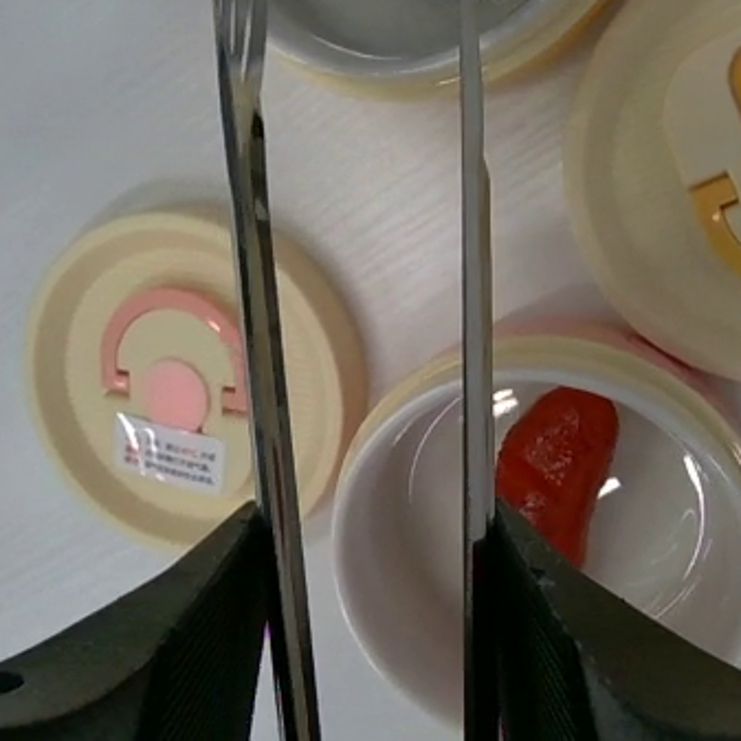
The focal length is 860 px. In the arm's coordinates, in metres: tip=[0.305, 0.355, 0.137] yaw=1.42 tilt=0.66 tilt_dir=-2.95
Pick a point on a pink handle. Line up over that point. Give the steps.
Pink handle: at (163, 300)
Going straight down, the gripper lands at: (446, 413)
Offset right in the picture ≈ -0.098 m
Offset up in the picture ≈ 0.018 m
Picture right, in the arm's axes = (cos(yaw), sin(yaw)) = (cos(1.42), sin(1.42)) = (0.150, 0.989)
Picture up, in the arm's axes = (-sin(yaw), cos(yaw)) = (-0.989, 0.150)
Move = offset right × picture right + offset up × picture up = -0.098 × (0.150, 0.989) + 0.018 × (-0.989, 0.150) = (-0.033, -0.094) m
Goal = tip + move = (0.305, 0.355) + (-0.033, -0.094) = (0.272, 0.261) m
Distance to move = √((-0.033)² + (-0.094)²) = 0.100 m
Lined up to begin with (within 0.02 m)? 0.100 ≥ 0.02, so no
